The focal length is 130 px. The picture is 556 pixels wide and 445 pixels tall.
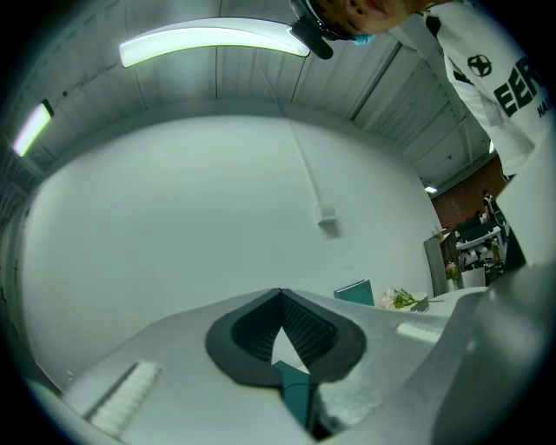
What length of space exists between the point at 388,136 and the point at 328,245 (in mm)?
2221

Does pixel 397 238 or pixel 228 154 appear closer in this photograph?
pixel 228 154

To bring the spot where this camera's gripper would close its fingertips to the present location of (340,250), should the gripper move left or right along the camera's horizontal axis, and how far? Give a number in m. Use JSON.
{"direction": "right", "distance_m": 0.264}

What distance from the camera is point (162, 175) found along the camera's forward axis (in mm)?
483

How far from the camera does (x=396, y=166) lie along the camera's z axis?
1091 millimetres

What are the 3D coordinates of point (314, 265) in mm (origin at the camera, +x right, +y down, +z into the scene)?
(135, 164, 494)

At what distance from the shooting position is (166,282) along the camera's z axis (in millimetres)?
350

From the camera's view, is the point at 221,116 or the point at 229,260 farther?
the point at 221,116

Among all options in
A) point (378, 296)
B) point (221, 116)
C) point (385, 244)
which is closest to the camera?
point (378, 296)

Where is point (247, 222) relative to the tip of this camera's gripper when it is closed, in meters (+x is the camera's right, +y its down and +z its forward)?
(-0.133, -0.060, 0.388)

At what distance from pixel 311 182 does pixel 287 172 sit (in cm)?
13.0

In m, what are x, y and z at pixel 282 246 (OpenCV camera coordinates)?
(0.012, 0.087, 0.494)

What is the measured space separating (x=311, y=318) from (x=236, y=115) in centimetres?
113.2

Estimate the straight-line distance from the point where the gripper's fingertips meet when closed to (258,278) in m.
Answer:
0.36

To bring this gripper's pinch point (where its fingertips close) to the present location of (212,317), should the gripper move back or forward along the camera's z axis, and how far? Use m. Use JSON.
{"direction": "back", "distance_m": 0.054}

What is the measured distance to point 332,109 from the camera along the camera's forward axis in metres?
1.11

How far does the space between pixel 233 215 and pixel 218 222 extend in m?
0.06

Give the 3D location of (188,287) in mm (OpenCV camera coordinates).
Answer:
(-309, 215, 366)

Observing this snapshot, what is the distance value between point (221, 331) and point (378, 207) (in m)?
0.96

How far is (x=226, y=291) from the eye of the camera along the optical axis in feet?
1.29

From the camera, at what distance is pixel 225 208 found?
499 mm

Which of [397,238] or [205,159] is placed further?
[397,238]

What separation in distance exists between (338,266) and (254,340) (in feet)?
1.76

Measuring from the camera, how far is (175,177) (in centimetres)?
49.5

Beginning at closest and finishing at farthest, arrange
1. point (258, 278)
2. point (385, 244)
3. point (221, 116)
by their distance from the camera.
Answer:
point (258, 278)
point (385, 244)
point (221, 116)

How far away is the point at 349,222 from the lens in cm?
61.7

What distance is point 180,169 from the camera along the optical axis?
514 millimetres
